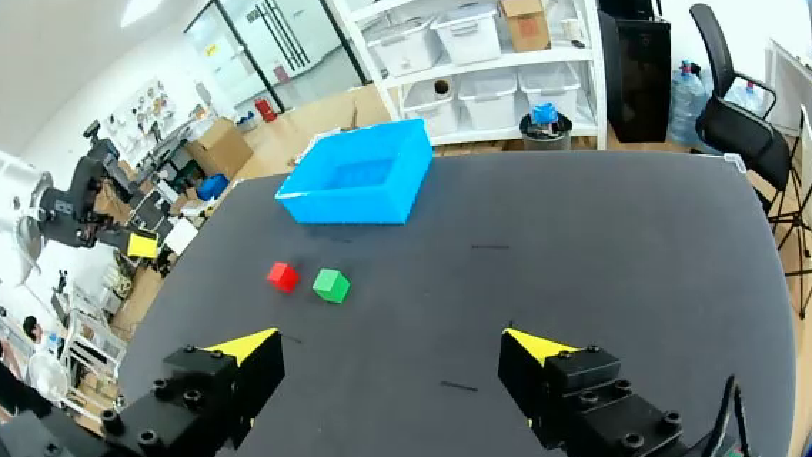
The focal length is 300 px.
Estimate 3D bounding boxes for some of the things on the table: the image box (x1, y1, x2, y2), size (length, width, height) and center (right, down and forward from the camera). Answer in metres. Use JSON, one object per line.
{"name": "green cube", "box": [313, 268, 350, 304], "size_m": [0.033, 0.032, 0.027], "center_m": [-0.092, 0.075, 0.364]}

